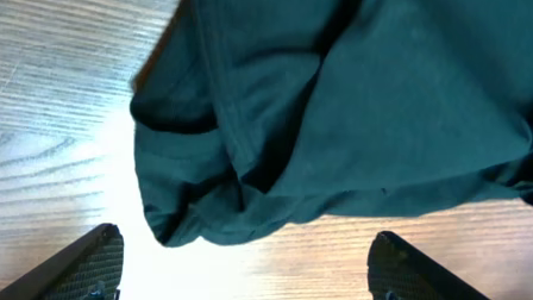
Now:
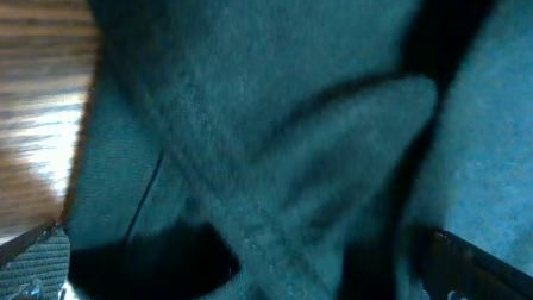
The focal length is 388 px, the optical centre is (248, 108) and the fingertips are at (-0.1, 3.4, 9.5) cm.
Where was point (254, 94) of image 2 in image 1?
[242, 40]
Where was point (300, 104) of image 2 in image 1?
[261, 50]
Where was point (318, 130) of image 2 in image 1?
[265, 64]
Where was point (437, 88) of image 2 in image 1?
[320, 59]
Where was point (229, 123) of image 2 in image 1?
[229, 49]
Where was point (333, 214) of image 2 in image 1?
[263, 107]
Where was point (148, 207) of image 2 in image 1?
[180, 86]
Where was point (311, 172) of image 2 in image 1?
[258, 83]
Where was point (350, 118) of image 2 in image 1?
[280, 63]
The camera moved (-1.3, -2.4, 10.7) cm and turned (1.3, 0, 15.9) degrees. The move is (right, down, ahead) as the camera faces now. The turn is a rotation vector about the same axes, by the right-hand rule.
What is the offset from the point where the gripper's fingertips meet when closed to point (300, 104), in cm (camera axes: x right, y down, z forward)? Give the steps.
Same point in image 1: (261, 50)
Lens distortion: small
Corrected for the turn = (261, 50) rotated by (-1.3, 0, -15.9) degrees = (246, 58)
Shift in x = 246 - 300 = -54 px
Pixels from centre = 246 - 248 = -2 px
Depth = (focal length × move right - pixels from centre × move ahead) / shift = (388 × (-1.3) - (-2) × 10.7) / (-54) = (-504.4 - (-21.4)) / (-54) = -483 / (-54) = 8.9 cm
Right of the camera = (x - centre x) × depth / focal length = (300 - 248) × 8.9 / 388 = 1.2 cm
Down from the camera = (y - centre y) × depth / focal length = (104 - 108) × 8.9 / 388 = -0.1 cm
From the fingertips = (right, down, depth) - fingertips = (1.2, -0.1, 8.9) - (-0.1, 3.4, 9.5) = (1.3, -3.5, -0.6) cm
Between the fingers? no
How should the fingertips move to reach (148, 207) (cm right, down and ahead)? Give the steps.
Same point in image 1: (180, 86)
Lens distortion: small
Corrected for the turn = (180, 86) rotated by (-1.3, 0, -15.9) degrees = (178, 114)
Shift in y = 114 - 207 = -93 px
Pixels from centre = 114 - 108 = 6 px
Depth = (focal length × move down - pixels from centre × move ahead) / shift = (388 × (-2.4) - 6 × 10.7) / (-93) = (-931.2 - 64.2) / (-93) = -995.4 / (-93) = 10.7 cm
Right of the camera = (x - centre x) × depth / focal length = (148 - 248) × 10.7 / 388 = -2.8 cm
Down from the camera = (y - centre y) × depth / focal length = (207 - 108) × 10.7 / 388 = 2.7 cm
From the fingertips = (right, down, depth) - fingertips = (-2.8, 2.7, 10.7) - (-0.1, 3.4, 9.5) = (-2.7, -0.7, 1.2) cm
Between the fingers? maybe
